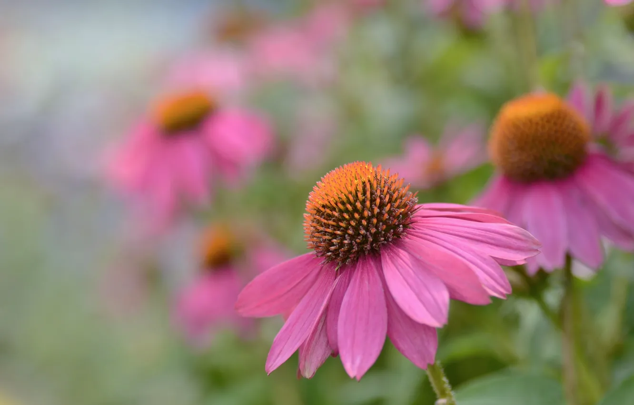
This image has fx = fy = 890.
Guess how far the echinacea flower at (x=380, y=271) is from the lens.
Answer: The range from the camera to the echinacea flower at (x=380, y=271) is 256 millimeters.
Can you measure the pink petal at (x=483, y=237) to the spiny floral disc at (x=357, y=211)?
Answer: A straight line from the pink petal at (x=483, y=237) to the spiny floral disc at (x=357, y=211) would be 43 millimeters long.
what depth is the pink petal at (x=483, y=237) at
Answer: The pink petal at (x=483, y=237) is at a depth of 251 millimeters.
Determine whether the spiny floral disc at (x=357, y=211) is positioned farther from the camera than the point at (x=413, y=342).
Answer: yes
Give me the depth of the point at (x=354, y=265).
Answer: The point at (x=354, y=265) is at a depth of 264 millimeters.
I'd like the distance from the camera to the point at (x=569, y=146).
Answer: The point at (x=569, y=146) appears at a camera distance of 310 millimeters.
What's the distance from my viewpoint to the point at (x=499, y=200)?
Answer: The distance from the camera to the point at (x=499, y=200) is 317 millimeters.
